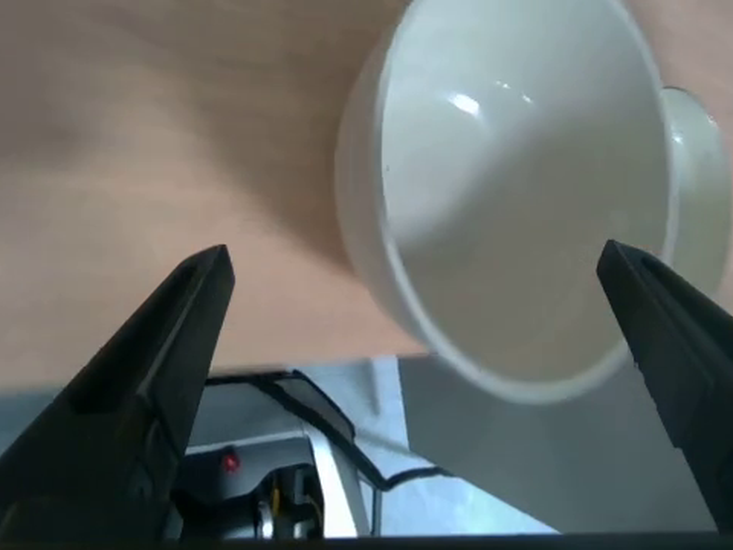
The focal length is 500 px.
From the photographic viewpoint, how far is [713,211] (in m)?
0.296

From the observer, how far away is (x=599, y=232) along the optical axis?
216 millimetres

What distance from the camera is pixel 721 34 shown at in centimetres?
29.8

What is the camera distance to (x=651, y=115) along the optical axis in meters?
0.203

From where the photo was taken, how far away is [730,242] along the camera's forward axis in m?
0.296

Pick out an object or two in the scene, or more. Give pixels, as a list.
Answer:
- deep bowl [507, 199]

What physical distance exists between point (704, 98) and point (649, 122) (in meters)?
0.122

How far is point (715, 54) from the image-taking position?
29.4 cm

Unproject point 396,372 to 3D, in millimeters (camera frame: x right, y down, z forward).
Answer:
(66, 214, 1092)

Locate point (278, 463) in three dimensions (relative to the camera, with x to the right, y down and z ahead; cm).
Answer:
(-13.9, 30.0, 78.8)

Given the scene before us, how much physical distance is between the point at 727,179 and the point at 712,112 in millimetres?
42

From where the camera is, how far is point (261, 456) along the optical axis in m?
0.778

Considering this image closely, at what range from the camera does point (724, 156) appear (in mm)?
295
